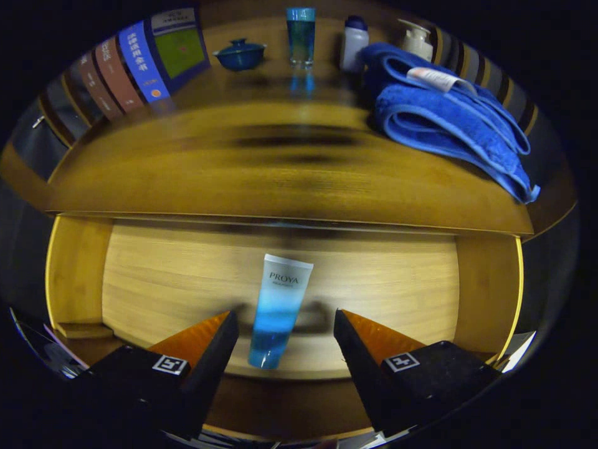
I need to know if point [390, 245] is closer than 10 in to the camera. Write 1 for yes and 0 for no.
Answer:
1
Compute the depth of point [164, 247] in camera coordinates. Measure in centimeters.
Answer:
About 18.1 cm.
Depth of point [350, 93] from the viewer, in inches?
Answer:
Close to 5.4 in.
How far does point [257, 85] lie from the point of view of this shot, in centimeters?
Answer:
Point [257, 85] sits about 14.3 cm away.
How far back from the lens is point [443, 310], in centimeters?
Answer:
Somewhere near 15.6 cm.
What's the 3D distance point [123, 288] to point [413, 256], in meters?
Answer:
Best guess: 0.324 m.
